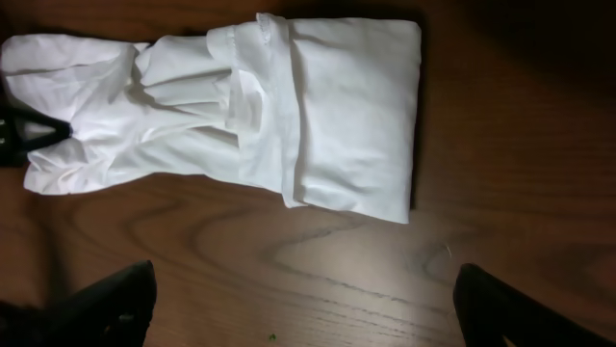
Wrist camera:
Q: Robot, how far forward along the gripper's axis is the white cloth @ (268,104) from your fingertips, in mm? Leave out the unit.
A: 184
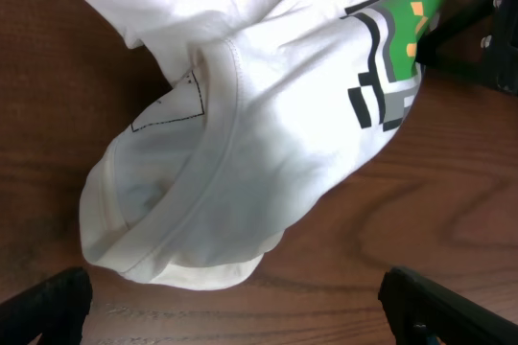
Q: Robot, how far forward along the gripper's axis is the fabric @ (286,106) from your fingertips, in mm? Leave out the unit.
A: 96
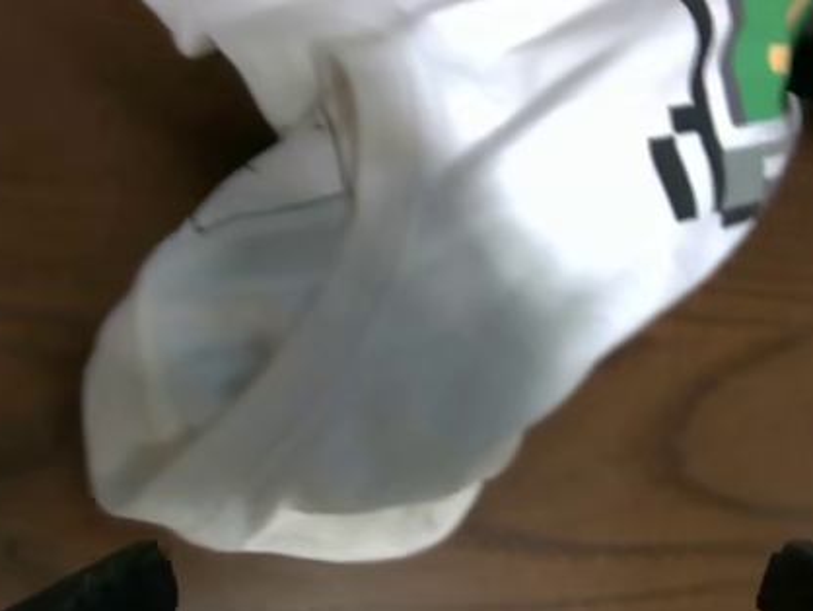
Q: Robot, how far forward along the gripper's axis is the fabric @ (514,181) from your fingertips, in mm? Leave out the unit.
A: 95
